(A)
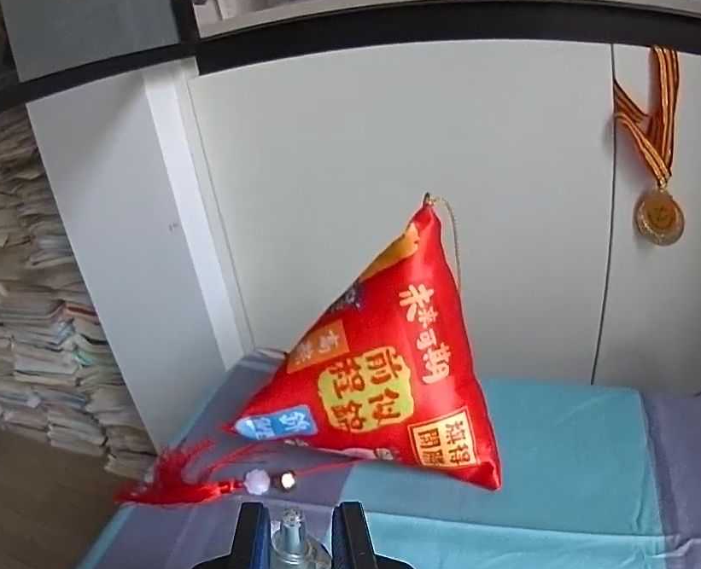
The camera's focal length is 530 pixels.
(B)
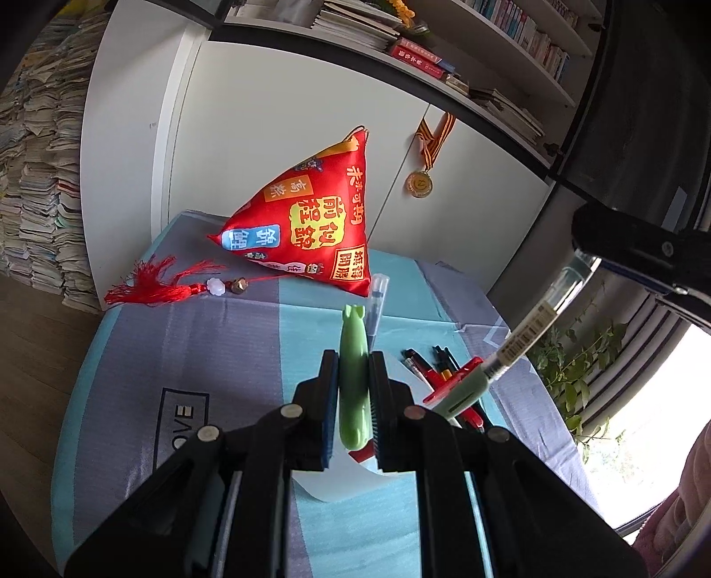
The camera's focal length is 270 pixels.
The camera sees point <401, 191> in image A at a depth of 639mm.
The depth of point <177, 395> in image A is 845mm.
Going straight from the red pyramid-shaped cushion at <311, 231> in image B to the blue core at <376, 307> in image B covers 155mm.
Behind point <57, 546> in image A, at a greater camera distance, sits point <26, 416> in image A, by 303mm.
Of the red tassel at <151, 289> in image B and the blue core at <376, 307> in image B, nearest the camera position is the blue core.
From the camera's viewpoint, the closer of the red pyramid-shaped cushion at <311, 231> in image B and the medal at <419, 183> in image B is the red pyramid-shaped cushion.
